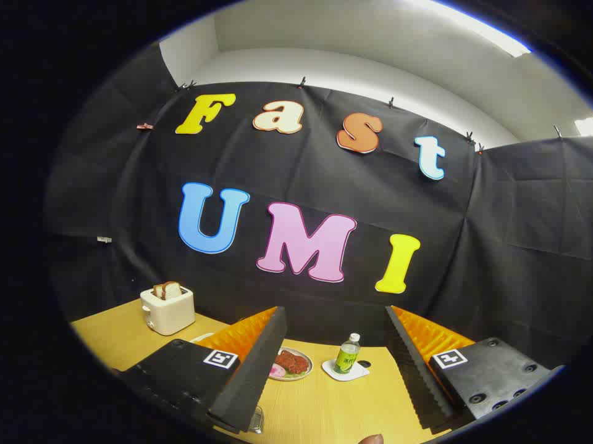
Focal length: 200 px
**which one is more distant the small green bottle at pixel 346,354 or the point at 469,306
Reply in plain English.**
Between the point at 469,306 and the small green bottle at pixel 346,354, the one that lies farther from the camera is the point at 469,306.

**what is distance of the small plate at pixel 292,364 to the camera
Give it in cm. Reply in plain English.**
The small plate at pixel 292,364 lies at roughly 49.9 cm from the camera.

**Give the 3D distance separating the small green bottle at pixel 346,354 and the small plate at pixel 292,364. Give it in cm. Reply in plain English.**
The real-world distance between the small green bottle at pixel 346,354 and the small plate at pixel 292,364 is approximately 18.7 cm.

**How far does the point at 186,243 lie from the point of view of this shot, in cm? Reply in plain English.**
Judging by eye, the point at 186,243 is 81.7 cm from the camera.

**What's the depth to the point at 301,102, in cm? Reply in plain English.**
The point at 301,102 is at a depth of 84.0 cm.

